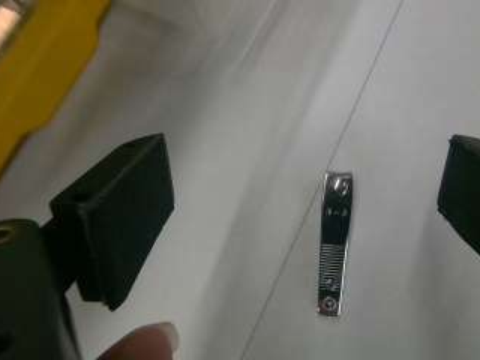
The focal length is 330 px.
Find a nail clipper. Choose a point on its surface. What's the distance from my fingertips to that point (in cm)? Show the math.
Where the fingertips would meet: pixel (299, 166), depth ≈ 10.8 cm
Nail clipper: pixel (335, 245), depth ≈ 13.1 cm
Forward = object depth − fingertip depth = 13.1 − 10.8 = 2.3 cm
Right of the fingertips ≈ 1.5 cm
Down from the fingertips ≈ 3.1 cm
Distance = √(forward² + right² + down²) = √(2.3² + 1.5² + 3.1²) = 4.1 cm
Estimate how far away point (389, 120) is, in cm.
14.7
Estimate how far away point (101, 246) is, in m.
0.067
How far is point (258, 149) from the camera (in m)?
0.149
